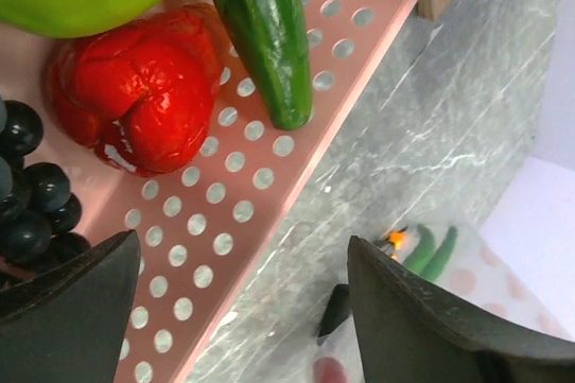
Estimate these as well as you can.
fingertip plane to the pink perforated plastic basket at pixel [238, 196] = 29 mm
